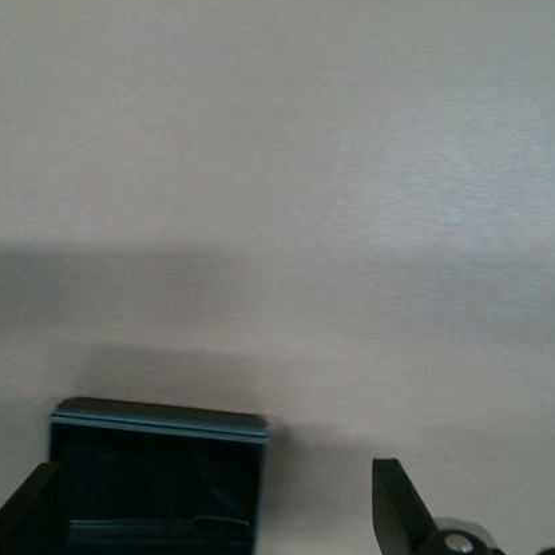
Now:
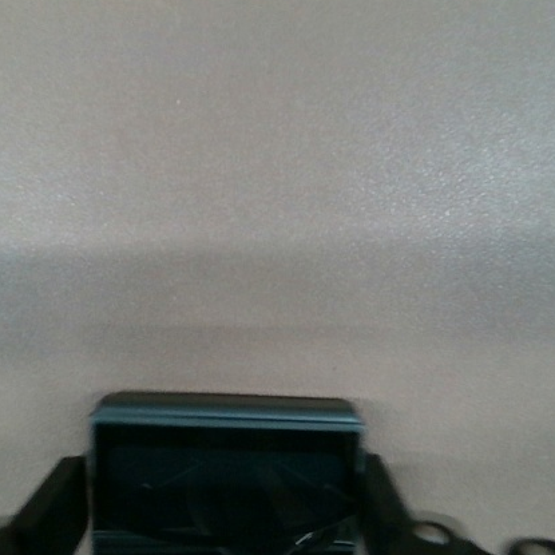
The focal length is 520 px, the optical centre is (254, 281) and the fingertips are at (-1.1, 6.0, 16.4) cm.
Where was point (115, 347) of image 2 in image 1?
[78, 349]
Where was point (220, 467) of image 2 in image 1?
[152, 461]
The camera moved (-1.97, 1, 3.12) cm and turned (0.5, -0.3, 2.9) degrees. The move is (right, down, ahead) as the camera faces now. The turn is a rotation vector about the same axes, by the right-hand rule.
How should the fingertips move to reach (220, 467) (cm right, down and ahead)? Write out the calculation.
In image 1: (152, 461)
Lens distortion: small
Without the rotation = (152, 461) rotated by (-0.5, 0.3, -2.9) degrees = (164, 471)
Shift in x = 164 - 220 = -56 px
Pixels from centre = 164 - 254 = -90 px
Depth = (focal length * move right - pixels from centre * move ahead) / shift = (520 * (-1.97) - (-90) * 3.12) / (-56) = (-1024.4 - (-280.8)) / (-56) = -743.6 / (-56) = 13.3 cm
Right of the camera = (x - centre x) * depth / focal length = (220 - 254) * 13.3 / 520 = -0.9 cm
Down from the camera = (y - centre y) * depth / focal length = (467 - 281) * 13.3 / 520 = 4.8 cm
Offset = (right, down, depth) - fingertips = (-0.9, 4.8, 13.3) - (-1.1, 6.0, 16.4) = (0.2, -1.2, -3.1) cm
Between the fingers? maybe
